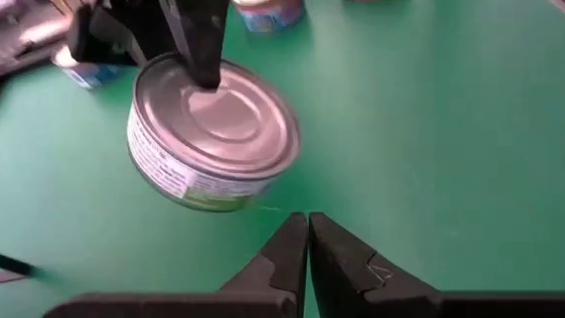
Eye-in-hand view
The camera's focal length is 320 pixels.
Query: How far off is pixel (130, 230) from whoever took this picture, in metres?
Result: 0.271
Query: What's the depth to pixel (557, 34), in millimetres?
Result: 261
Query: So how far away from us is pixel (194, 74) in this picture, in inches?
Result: 6.6
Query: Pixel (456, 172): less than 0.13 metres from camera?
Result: no
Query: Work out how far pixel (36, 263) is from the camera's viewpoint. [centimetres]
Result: 28.0
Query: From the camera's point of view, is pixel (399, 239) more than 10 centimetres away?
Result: yes
